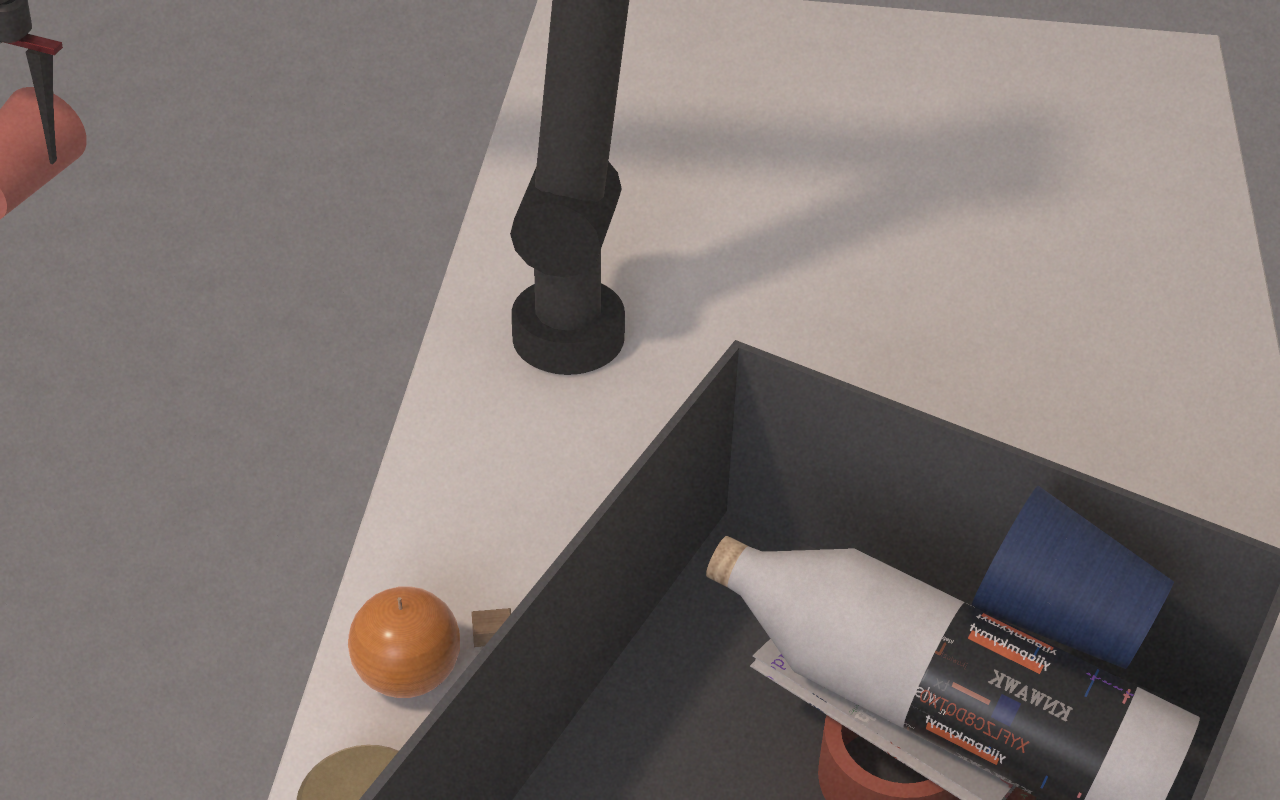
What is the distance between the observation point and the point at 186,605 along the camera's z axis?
2445 mm

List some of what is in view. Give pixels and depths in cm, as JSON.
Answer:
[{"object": "block", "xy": [487, 624], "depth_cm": 126.2}]

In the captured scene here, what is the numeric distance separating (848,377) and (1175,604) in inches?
15.00

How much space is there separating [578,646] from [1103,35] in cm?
103.5

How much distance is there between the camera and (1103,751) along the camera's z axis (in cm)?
104.8

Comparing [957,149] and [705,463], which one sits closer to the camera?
[705,463]

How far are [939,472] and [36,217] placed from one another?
2.255 metres

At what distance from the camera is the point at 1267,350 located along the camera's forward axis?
59.70 inches

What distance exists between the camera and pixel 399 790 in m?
1.002

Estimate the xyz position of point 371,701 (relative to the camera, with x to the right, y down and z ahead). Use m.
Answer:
(-0.185, 0.208, 1.231)

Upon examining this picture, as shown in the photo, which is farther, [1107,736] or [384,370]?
[384,370]

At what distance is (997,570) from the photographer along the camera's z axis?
109.6 cm

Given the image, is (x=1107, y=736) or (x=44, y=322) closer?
(x=1107, y=736)

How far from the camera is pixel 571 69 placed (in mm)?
1293

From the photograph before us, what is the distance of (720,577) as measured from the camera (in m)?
1.154

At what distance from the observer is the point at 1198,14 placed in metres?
3.625

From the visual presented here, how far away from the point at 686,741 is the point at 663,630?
97 millimetres

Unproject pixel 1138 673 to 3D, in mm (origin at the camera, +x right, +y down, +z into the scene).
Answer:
(347, 191, 1243)
